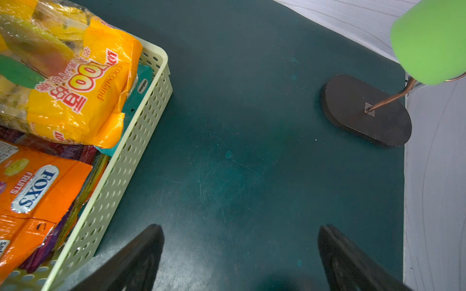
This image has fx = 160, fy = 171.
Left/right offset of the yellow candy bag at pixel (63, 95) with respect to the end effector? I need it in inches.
left by 7.0
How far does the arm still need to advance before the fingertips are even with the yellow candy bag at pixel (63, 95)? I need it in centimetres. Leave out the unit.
10.3
